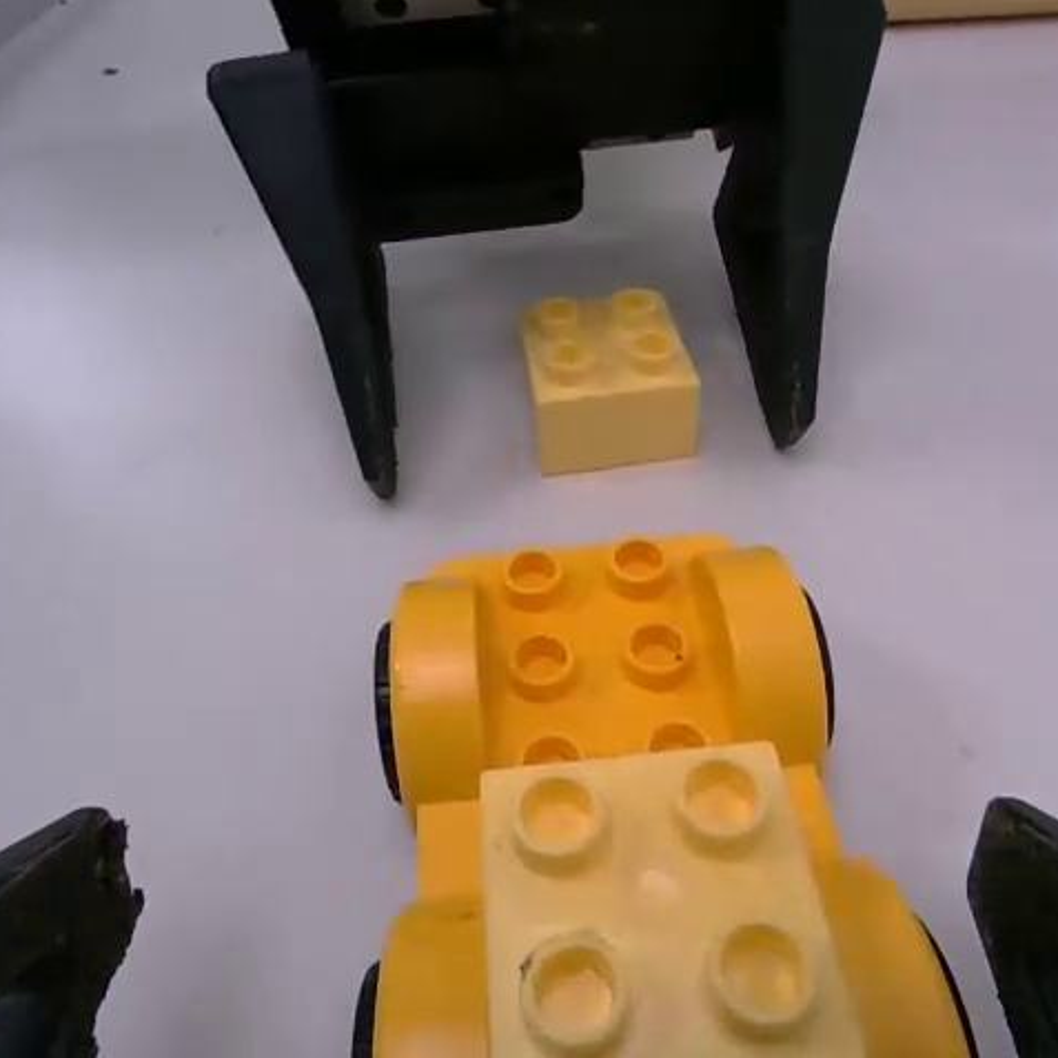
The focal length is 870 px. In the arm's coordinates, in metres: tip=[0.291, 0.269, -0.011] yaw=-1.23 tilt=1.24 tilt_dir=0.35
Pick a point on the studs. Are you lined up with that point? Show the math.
Studs: at (759, 968)
Going straight down, the gripper lands at: (550, 854)
Error right in the picture ~ 0.019 m
Error up in the picture ~ -0.016 m
Picture right, in the arm's axes = (cos(yaw), sin(yaw)) = (cos(-1.23), sin(-1.23)) = (0.334, -0.942)
Picture up, in the arm's axes = (-sin(yaw), cos(yaw)) = (0.942, 0.334)
Move = error right * picture right + error up * picture up = 0.019 * (0.334, -0.942) + (-0.016) * (0.942, 0.334) = (-0.009, -0.023) m
Target = tip + move = (0.291, 0.269) + (-0.009, -0.023) = (0.282, 0.246) m
Distance to move = sqrt((-0.009)**2 + (-0.023)**2) = 0.025 m
Lined up (within 0.02 m)? 0.025 >= 0.02, so no
